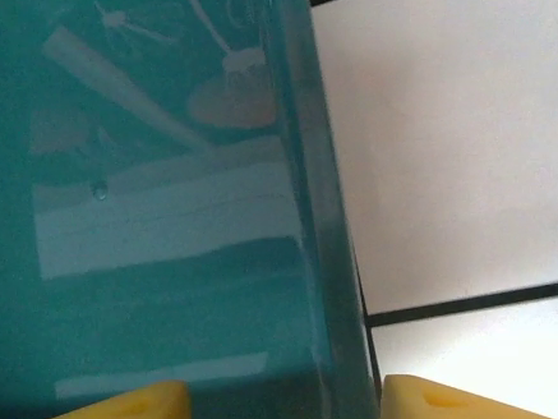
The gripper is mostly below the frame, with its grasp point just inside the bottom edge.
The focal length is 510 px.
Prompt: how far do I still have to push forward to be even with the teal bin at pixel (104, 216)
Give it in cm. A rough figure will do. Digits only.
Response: 8

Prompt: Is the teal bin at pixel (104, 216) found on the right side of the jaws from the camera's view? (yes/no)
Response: no

